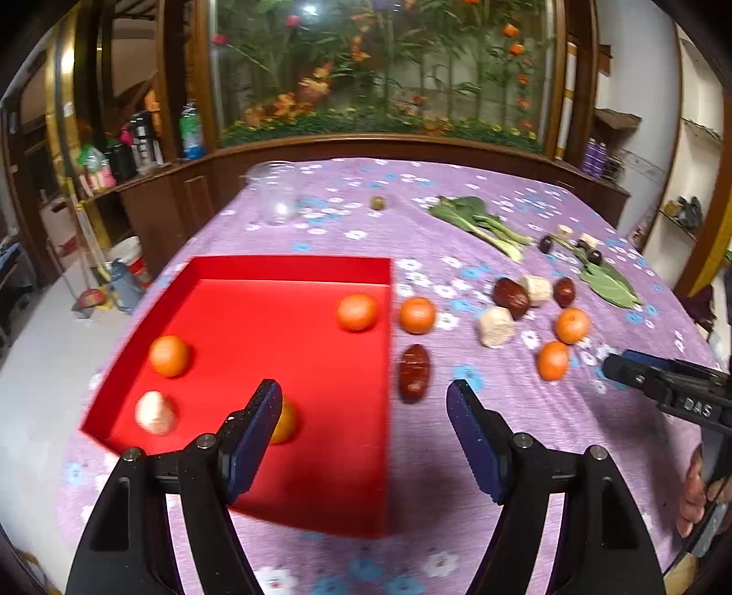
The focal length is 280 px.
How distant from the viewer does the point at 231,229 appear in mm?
388

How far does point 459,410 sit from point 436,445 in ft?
0.30

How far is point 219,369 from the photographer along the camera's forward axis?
8.22 inches

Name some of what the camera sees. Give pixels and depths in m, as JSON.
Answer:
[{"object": "red tray", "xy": [292, 269], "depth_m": 0.282}]

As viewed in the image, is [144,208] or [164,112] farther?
[144,208]

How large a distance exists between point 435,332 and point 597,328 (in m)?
0.20

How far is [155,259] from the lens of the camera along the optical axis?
4.415 feet

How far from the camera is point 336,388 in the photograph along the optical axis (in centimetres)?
20.0

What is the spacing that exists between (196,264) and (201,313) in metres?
0.07

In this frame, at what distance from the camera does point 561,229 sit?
38.9 cm

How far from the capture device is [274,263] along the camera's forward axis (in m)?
0.28

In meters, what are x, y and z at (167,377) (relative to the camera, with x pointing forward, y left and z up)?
(0.198, 0.174, -0.061)

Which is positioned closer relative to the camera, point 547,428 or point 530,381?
point 547,428

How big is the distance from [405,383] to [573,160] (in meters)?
1.77

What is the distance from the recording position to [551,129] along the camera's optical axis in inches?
39.88

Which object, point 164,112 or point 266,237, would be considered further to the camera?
point 164,112

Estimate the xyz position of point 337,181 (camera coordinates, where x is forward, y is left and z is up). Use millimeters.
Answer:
(532, 56, 260)

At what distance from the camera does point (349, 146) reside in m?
1.14
